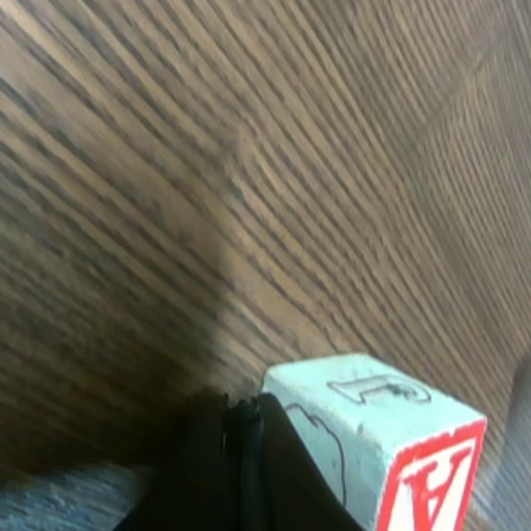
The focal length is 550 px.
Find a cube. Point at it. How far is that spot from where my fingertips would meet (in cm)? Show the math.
Where the fingertips would meet: pixel (239, 422), depth: about 9.5 cm
Cube: pixel (391, 437), depth: about 8.5 cm
Forward = object depth - fingertip depth = 8.5 - 9.5 = -1.0 cm
Right of the fingertips: about 2.4 cm
Down from the fingertips: about -0.1 cm
Total distance = sqrt(forward^2 + right^2 + down^2) = sqrt((-1.0)^2 + 2.4^2 + (-0.1)^2) = 2.6 cm
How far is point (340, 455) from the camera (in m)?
0.09
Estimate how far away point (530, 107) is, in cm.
14.5
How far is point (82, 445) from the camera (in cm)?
8.3
